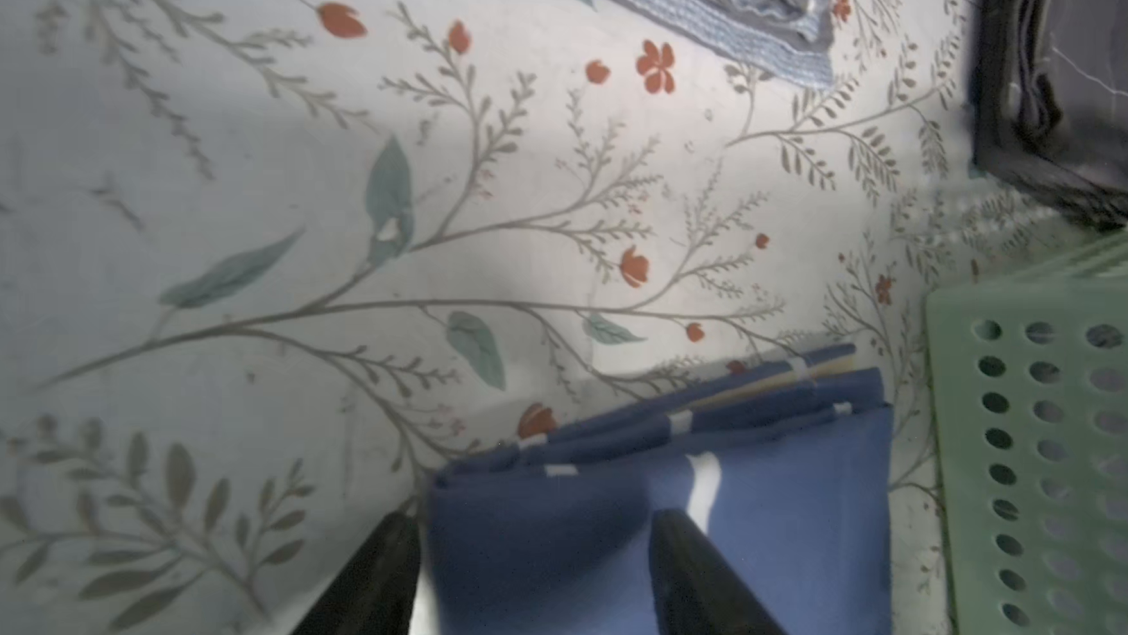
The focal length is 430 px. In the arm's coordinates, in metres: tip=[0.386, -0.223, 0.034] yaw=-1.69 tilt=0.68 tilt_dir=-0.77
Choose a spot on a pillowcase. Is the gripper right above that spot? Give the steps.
Pillowcase: at (647, 458)
Where the gripper would land: (496, 498)
Error right in the picture ≈ 0.039 m
Error up in the picture ≈ 0.007 m
Picture right, in the arm's axes = (cos(yaw), sin(yaw)) = (cos(-1.69), sin(-1.69)) = (-0.119, -0.993)
Picture up, in the arm's axes = (-sin(yaw), cos(yaw)) = (0.993, -0.119)
Move = error right * picture right + error up * picture up = 0.039 * (-0.119, -0.993) + 0.007 * (0.993, -0.119) = (0.002, -0.040) m
Target = tip + move = (0.386, -0.223) + (0.002, -0.040) = (0.388, -0.263) m
Length of the move = sqrt(0.002^2 + (-0.040)^2) = 0.040 m
Lined up (within 0.02 m)? 0.040 >= 0.02, so no
